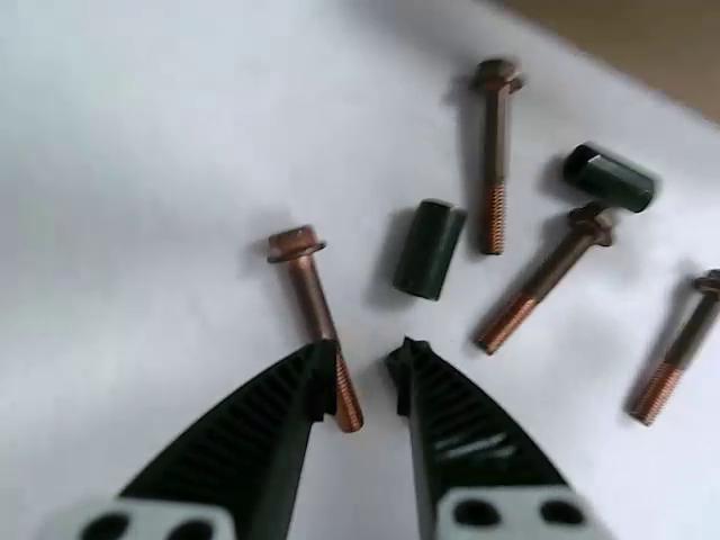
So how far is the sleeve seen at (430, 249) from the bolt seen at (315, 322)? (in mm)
roughly 47 mm
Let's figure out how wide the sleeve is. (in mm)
roughly 18 mm
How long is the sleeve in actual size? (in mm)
roughly 35 mm
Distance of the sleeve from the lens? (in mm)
roughly 178 mm
